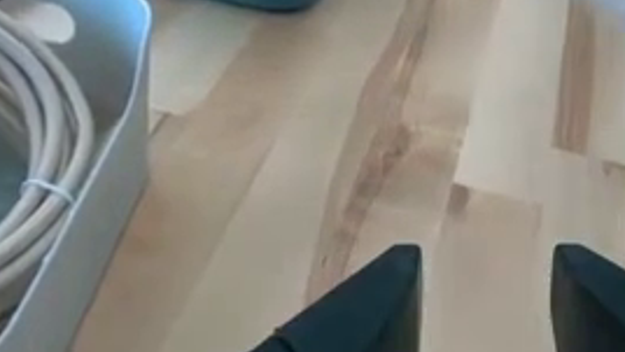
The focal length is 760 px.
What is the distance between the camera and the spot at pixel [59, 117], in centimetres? roughly 26.4 cm
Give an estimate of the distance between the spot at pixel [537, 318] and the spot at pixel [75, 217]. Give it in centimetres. roughly 18.0 cm
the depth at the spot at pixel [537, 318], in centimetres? roughly 30.3 cm
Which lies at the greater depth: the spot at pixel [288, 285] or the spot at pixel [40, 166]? the spot at pixel [288, 285]
